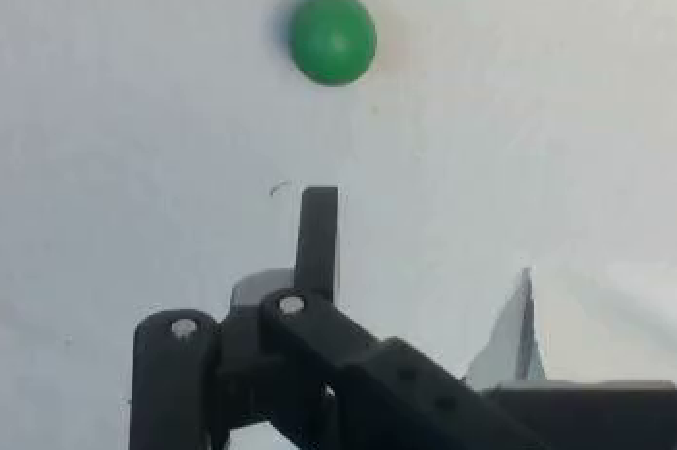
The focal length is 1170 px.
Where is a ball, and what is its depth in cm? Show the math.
Pixel: (335, 37)
Endpoints: (289, 53), (372, 15)
Apparent span = √((372 - 289)² + (53 - 15)²) = 91 px
Actual span ≈ 4.2 cm
Depth = focal length × actual span / apparent span = 1170 × 4.2 / 91 = 54.0 cm
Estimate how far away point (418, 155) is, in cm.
63.4
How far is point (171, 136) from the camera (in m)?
0.63
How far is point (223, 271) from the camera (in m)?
0.70
